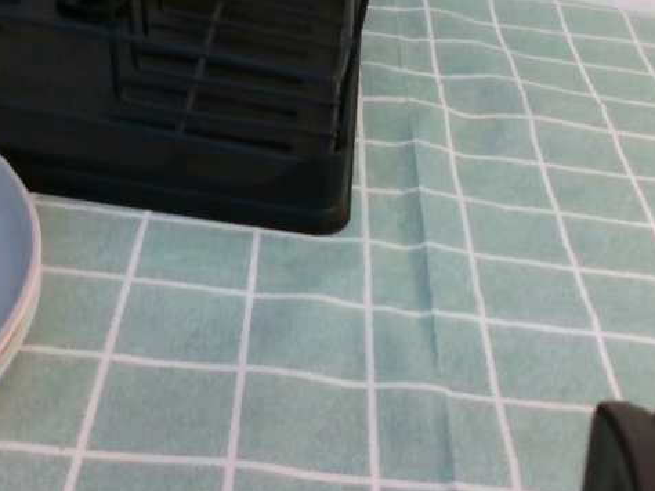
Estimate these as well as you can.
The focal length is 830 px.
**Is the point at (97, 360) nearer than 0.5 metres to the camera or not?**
yes

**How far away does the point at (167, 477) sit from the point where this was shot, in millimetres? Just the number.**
270

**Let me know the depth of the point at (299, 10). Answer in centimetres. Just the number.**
50.5

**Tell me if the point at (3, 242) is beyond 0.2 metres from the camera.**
yes

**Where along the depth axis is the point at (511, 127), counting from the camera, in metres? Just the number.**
0.472

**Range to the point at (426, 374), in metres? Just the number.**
0.322

